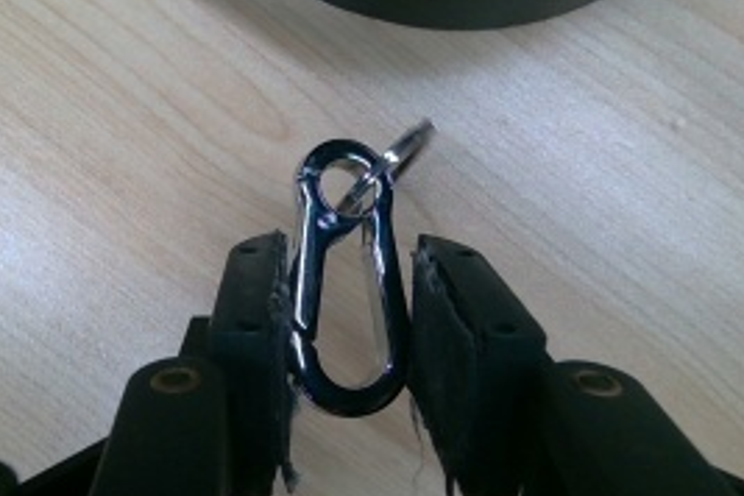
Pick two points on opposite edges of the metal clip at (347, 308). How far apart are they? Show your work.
Physical size: about 4.1 cm
Opposite edges: (337, 413), (364, 146)
Size in the image = sqrt((364 - 337)^2 + (413 - 146)^2) = 268 px
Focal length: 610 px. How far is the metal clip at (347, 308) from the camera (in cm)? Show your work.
Depth = focal length * physical size / size in the image = 610 * 4.1 / 268 = 9.3 cm
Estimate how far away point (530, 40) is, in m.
0.14
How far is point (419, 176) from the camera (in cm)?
14.0
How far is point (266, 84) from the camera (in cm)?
13.9
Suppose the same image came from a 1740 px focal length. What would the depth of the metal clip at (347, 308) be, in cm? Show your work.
Depth = focal length * physical size / size in the image = 1740 * 4.1 / 268 = 26.6 cm
